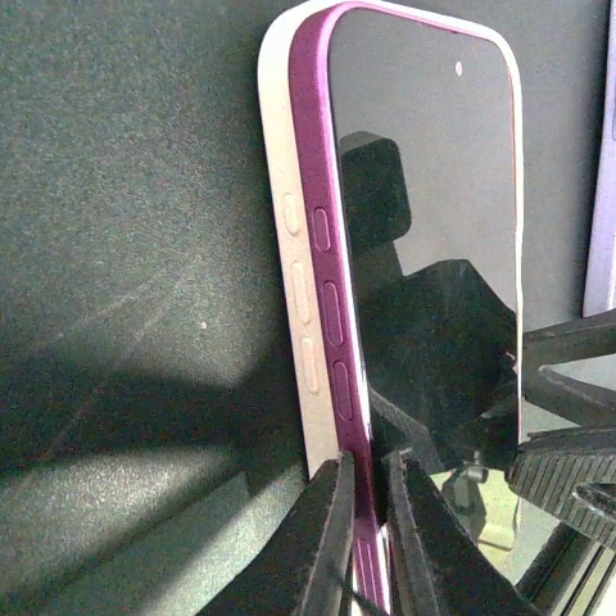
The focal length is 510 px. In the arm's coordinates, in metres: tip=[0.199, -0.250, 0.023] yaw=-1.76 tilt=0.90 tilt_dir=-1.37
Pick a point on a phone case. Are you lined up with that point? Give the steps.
Phone case: at (309, 45)
Spot straight below the gripper: (370, 486)
Gap right in the picture ≈ -0.013 m
Gap up in the picture ≈ 0.076 m
Picture right, in the arm's axes = (cos(yaw), sin(yaw)) = (cos(-1.76), sin(-1.76)) = (-0.188, -0.982)
Picture up, in the arm's axes = (-sin(yaw), cos(yaw)) = (0.982, -0.188)
Move = gap right × picture right + gap up × picture up = -0.013 × (-0.188, -0.982) + 0.076 × (0.982, -0.188) = (0.077, -0.002) m
Target = tip + move = (0.199, -0.250) + (0.077, -0.002) = (0.276, -0.252) m
Length of the move = √(0.077² + (-0.002)²) = 0.077 m
Lined up (within 0.02 m)? 0.077 ≥ 0.02, so no
